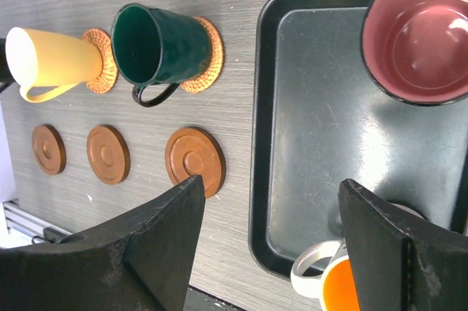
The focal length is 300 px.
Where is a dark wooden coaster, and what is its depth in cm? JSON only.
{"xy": [108, 153], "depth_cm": 54.3}
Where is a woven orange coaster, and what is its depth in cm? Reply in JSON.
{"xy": [95, 37], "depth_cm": 50.1}
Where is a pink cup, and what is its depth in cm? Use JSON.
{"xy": [443, 19], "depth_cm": 27.1}
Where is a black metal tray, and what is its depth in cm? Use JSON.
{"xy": [337, 132], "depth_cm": 34.4}
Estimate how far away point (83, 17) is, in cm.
51.4
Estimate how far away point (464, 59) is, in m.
0.27
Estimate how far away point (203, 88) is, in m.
0.41
